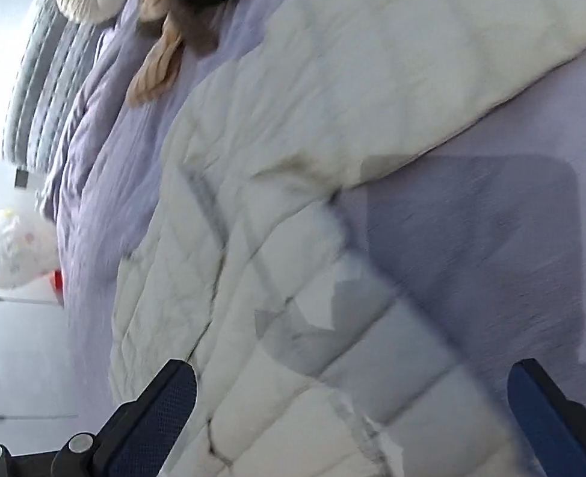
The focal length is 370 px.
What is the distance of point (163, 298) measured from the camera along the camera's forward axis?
0.373 m

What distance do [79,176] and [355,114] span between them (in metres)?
1.239

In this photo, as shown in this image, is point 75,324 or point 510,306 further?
point 75,324

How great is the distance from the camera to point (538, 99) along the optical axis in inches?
5.06

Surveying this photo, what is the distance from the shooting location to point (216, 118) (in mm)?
297

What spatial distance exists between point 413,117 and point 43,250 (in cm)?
227.9

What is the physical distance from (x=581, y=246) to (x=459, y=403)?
82 mm

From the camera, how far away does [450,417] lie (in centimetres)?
12.7

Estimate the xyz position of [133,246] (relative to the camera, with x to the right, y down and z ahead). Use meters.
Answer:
(-0.251, 0.009, 0.540)

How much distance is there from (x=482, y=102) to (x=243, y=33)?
0.958ft

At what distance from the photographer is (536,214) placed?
0.129 metres

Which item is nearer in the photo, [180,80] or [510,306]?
[510,306]

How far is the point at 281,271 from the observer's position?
205 mm

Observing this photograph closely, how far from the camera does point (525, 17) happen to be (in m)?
0.121

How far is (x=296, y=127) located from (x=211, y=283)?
0.442ft

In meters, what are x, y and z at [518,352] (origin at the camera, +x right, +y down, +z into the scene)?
(0.092, 0.047, 0.126)

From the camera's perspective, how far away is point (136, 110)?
2.481 ft

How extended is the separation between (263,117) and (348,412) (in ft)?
0.605

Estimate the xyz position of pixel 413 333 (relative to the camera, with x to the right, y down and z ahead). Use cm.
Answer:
(5.3, 4.3, 15.5)

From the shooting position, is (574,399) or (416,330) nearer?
(574,399)

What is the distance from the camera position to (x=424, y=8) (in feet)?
0.515

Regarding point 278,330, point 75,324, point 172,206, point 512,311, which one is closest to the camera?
point 512,311

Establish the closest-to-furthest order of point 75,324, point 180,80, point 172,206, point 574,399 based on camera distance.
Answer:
1. point 574,399
2. point 172,206
3. point 180,80
4. point 75,324
